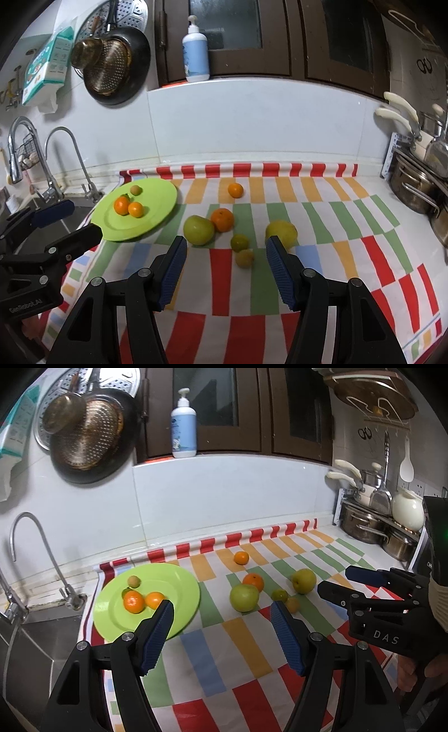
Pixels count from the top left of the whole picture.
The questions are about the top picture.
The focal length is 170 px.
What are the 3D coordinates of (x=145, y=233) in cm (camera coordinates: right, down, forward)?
(-15.4, 7.6, 29.7)

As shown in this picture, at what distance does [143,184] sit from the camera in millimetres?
424

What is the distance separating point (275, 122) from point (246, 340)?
1.405ft

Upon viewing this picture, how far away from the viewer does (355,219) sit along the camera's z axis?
286mm

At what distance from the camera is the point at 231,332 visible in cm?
15.5

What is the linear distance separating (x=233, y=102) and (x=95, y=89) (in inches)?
14.66

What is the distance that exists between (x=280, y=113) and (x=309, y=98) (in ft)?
0.277

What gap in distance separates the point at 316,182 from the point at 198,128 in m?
0.334

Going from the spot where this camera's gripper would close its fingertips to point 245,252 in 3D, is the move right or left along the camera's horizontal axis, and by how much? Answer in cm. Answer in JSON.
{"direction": "right", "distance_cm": 2.5}

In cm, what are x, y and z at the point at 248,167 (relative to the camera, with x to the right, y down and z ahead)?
(5.5, -6.3, 42.6)

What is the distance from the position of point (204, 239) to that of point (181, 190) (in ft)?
0.633

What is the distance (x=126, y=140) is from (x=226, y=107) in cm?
29.8

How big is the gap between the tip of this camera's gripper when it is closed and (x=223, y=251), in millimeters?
143

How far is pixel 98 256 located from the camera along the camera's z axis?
0.796 feet

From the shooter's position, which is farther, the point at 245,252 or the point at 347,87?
the point at 347,87

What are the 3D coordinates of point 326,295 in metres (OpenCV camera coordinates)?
(0.043, 0.045, 0.056)

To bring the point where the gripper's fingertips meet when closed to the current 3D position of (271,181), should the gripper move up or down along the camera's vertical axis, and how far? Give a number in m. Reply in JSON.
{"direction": "up", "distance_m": 0.065}

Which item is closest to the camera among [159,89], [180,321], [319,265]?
[180,321]

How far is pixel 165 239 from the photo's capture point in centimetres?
28.4

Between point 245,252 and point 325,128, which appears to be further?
point 325,128

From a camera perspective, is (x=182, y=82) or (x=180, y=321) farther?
(x=182, y=82)

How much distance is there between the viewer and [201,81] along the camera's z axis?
1.119 ft

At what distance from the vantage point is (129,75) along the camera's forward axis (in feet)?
0.928

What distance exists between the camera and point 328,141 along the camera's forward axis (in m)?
0.397

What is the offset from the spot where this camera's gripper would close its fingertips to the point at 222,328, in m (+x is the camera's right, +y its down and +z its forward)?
(-0.005, 0.126, 0.031)

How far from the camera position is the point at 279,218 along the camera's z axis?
12.35 inches

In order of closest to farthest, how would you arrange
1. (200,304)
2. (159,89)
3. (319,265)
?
(200,304)
(319,265)
(159,89)
